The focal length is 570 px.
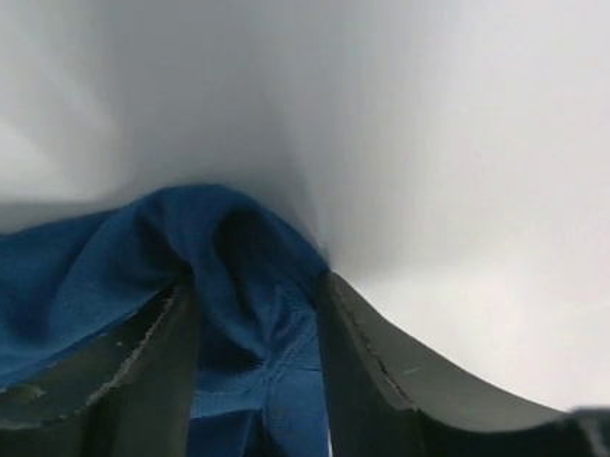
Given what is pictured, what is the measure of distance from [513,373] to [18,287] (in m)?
0.145

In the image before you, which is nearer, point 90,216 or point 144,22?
point 144,22

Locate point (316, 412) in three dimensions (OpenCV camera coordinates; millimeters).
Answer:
(3, 54, 165)

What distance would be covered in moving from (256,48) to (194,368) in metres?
0.082

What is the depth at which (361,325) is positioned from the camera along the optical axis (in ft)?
0.358

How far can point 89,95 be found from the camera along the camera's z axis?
0.113m

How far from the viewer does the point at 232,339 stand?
14.1cm

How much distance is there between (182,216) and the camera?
0.122 m

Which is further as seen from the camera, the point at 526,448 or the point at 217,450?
the point at 217,450

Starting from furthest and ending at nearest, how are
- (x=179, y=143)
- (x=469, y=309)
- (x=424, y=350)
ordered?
1. (x=469, y=309)
2. (x=179, y=143)
3. (x=424, y=350)

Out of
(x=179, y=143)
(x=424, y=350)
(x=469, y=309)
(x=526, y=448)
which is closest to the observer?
(x=526, y=448)

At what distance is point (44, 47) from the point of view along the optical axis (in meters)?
0.106

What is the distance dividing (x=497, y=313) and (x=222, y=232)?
8.2cm

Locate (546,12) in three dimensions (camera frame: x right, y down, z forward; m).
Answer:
(0.042, -0.038, 0.106)

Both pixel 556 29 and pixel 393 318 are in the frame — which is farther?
pixel 393 318

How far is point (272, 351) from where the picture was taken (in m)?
0.144

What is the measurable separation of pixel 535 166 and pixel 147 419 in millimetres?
95

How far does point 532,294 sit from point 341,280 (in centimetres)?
5.5

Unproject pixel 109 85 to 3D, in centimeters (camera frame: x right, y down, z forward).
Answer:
(-3.9, -2.8, 11.2)

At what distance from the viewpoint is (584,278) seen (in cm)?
15.1

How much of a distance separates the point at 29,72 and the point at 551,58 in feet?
0.326

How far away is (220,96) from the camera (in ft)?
0.374

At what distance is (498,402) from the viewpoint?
0.073 metres
